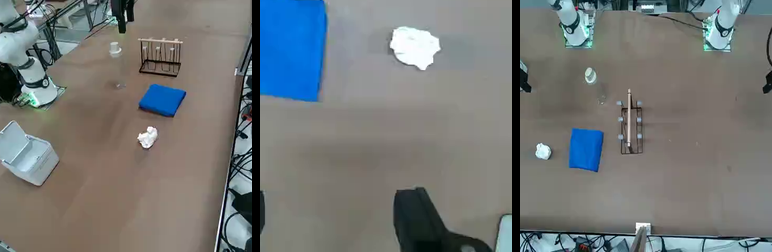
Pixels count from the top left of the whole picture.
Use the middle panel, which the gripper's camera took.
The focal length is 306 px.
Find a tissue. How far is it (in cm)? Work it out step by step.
Location: (415, 48)
Edge pixels: (391, 38), (434, 54)
Span in the image = sqrt((434 - 391)^2 + (54 - 38)^2) = 46 px
True span: about 8.4 cm
Depth = focal length * true span / span in the image = 306 * 8.4 / 46 = 55.9 cm
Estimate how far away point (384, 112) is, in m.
0.585
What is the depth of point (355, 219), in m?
0.616
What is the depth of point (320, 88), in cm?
57.7
